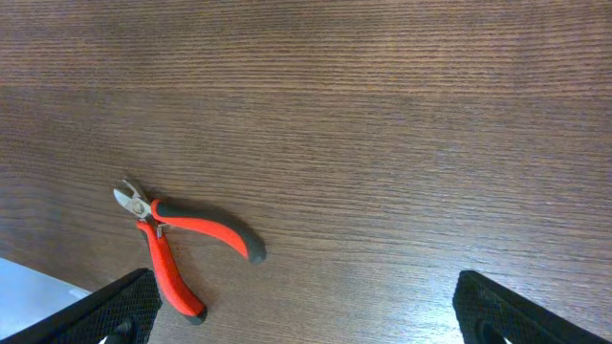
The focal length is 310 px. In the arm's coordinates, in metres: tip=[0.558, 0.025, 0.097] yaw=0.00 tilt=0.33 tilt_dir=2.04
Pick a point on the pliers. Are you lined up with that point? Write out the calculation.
Pliers: at (156, 213)
Spot straight below the gripper: (328, 204)
Gap right in the image ≈ -0.112 m
Gap up in the image ≈ -0.009 m
Image right, in the arm's axes = (cos(yaw), sin(yaw)) = (cos(0.00), sin(0.00)) = (1.000, 0.000)
Image up, in the arm's axes = (-sin(yaw), cos(yaw)) = (0.000, 1.000)
Move = gap right × image right + gap up × image up = -0.112 × (1.000, 0.000) + (-0.009) × (0.000, 1.000) = (-0.112, -0.009) m
New position = tip + move = (0.558, 0.025) + (-0.112, -0.009) = (0.446, 0.016) m
Length of the move = √((-0.112)² + (-0.009)²) = 0.112 m
Lined up (within 0.02 m)? 0.112 ≥ 0.02, so no
